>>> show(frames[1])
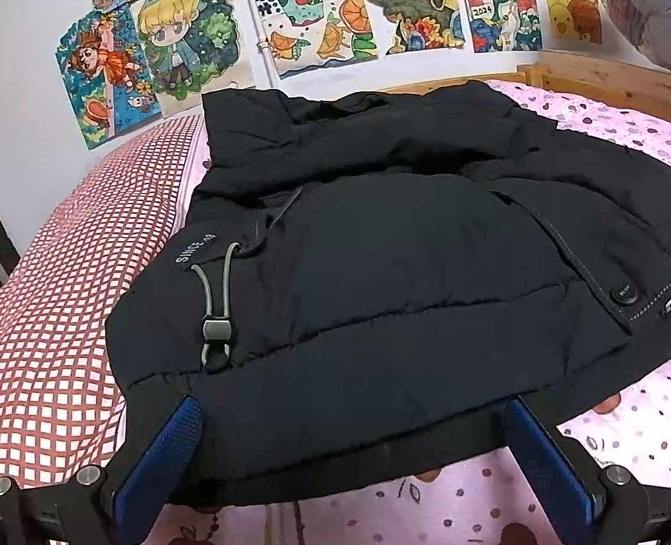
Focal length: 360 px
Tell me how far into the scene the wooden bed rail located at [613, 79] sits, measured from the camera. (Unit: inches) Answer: 22.3 inches.
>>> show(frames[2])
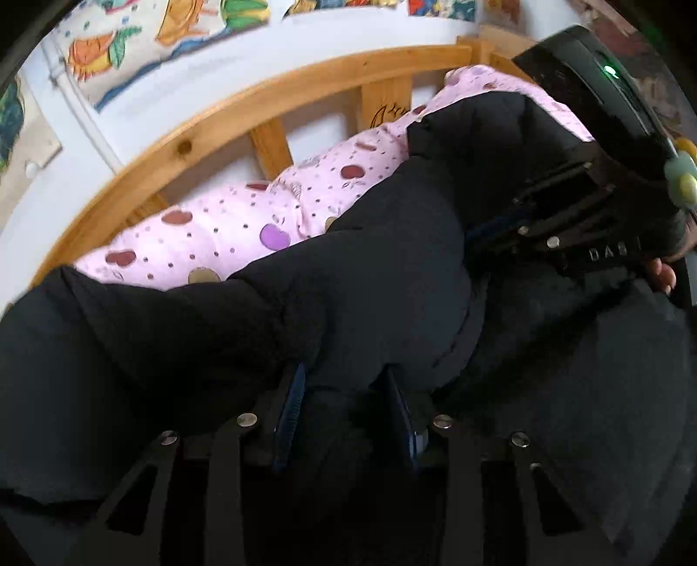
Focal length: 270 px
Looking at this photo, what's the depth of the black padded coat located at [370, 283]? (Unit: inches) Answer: 4.8 inches.
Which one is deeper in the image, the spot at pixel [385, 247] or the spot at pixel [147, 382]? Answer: The spot at pixel [385, 247].
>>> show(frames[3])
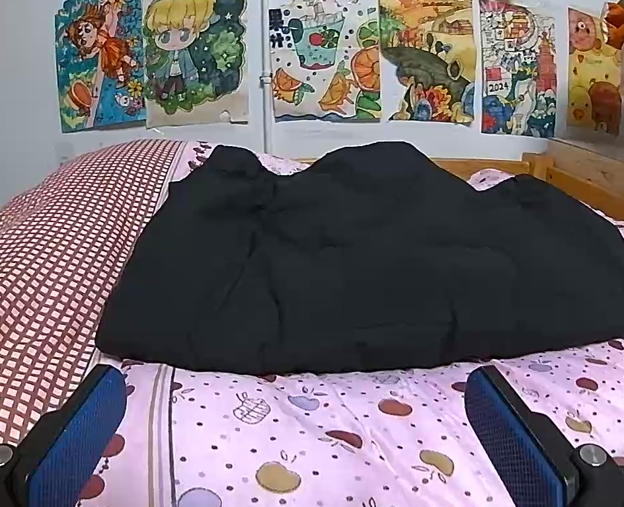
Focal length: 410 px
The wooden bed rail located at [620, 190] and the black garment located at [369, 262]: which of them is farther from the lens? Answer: The wooden bed rail.
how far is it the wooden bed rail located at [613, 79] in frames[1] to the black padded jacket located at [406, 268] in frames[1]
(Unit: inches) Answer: 34.4 inches.
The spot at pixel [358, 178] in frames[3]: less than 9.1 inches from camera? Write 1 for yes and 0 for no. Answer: 0
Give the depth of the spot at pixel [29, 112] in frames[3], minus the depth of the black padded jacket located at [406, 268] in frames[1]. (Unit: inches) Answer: 28.4 inches.
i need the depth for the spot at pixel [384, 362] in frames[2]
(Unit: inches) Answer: 4.4 inches.
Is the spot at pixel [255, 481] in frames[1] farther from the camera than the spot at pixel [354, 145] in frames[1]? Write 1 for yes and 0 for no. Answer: 0
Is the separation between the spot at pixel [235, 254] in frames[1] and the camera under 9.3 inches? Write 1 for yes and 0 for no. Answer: 1
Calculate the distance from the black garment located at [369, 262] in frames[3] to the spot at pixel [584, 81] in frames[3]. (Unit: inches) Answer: 44.5 inches.
